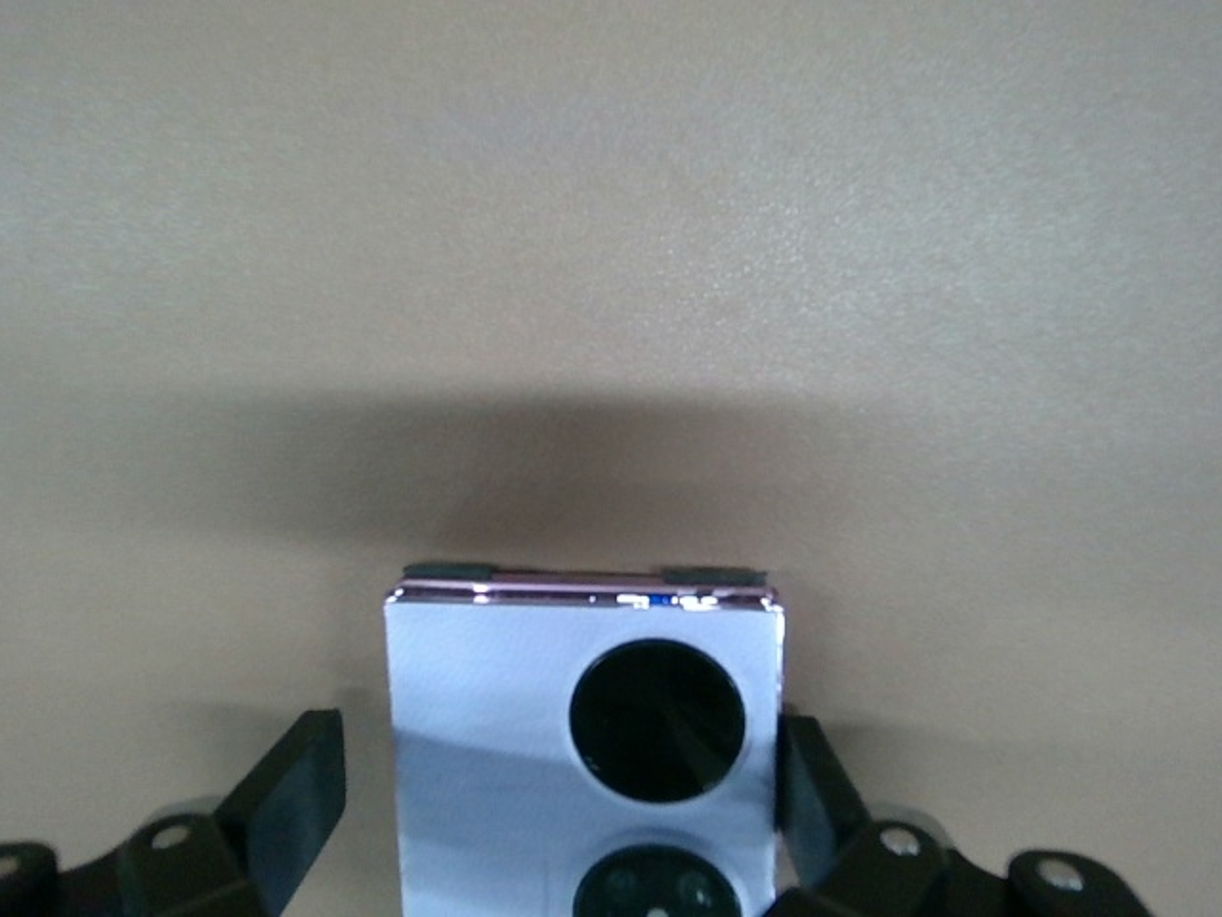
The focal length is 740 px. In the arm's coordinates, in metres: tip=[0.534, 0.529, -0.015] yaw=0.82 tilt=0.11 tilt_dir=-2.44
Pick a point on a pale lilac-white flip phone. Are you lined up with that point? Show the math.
Pale lilac-white flip phone: at (499, 767)
Spot straight below the gripper: (567, 730)
Gap right in the picture: about -0.009 m
Gap up in the picture: about 0.004 m
Picture right, in the arm's axes = (cos(yaw), sin(yaw)) = (cos(0.82), sin(0.82)) = (0.682, 0.731)
Picture up, in the arm's axes = (-sin(yaw), cos(yaw)) = (-0.731, 0.682)
Move = gap right * picture right + gap up * picture up = -0.009 * (0.682, 0.731) + 0.004 * (-0.731, 0.682) = (-0.009, -0.004) m
Goal = tip + move = (0.534, 0.529) + (-0.009, -0.004) = (0.525, 0.525) m
Length of the move = sqrt((-0.009)^2 + (-0.004)^2) = 0.010 m
Lined up (within 0.02 m)? 0.010 < 0.02, so yes
